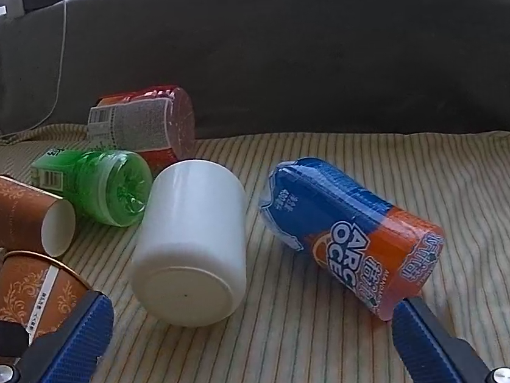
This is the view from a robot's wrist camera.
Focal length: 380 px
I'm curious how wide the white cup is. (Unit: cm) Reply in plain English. Maybe 7 centimeters.
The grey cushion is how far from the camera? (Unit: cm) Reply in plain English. 41 centimeters, roughly.
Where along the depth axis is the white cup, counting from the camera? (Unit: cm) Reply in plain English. 20 centimeters or so.
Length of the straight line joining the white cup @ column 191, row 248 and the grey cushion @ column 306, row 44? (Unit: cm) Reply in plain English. Looks like 31 centimeters.
